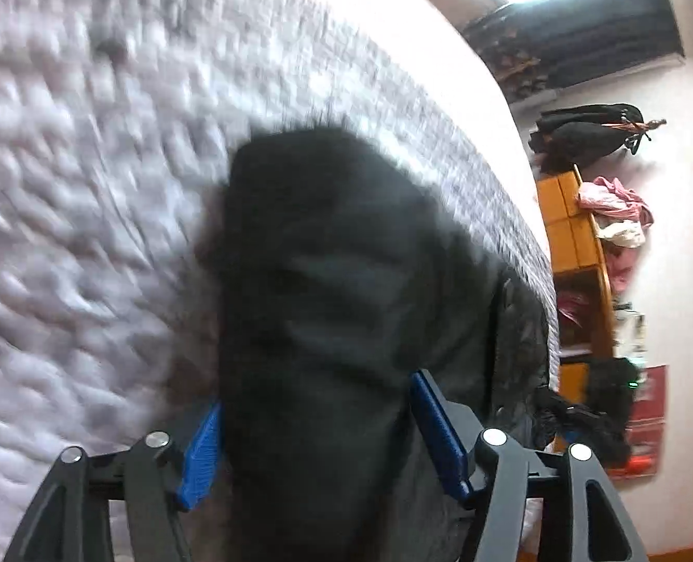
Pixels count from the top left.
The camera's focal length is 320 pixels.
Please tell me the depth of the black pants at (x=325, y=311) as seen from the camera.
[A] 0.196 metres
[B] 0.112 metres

B

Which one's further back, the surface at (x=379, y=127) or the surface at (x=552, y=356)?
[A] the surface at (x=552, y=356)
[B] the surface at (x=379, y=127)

A

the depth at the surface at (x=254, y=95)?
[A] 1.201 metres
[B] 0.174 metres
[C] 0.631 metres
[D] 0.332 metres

B

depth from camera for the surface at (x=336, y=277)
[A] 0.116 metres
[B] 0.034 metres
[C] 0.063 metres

A

